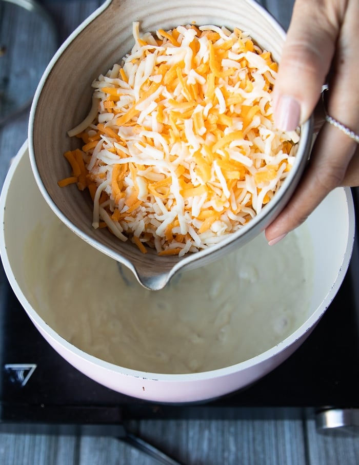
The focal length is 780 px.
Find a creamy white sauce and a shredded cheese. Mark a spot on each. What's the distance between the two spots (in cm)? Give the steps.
Creamy white sauce: pixel (176, 310), depth ≈ 41.0 cm
Shredded cheese: pixel (182, 139), depth ≈ 33.7 cm
Difference in the image plane ≈ 8.1 cm
Depth difference = 41.0 − 33.7 = 7.3 cm
Straight-line distance = √(difference in the image plane² + depth difference²) = √(8.1² + 7.3²) = 10.9 cm
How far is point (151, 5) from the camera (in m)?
0.351
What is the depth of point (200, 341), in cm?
39.8
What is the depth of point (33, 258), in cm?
40.2
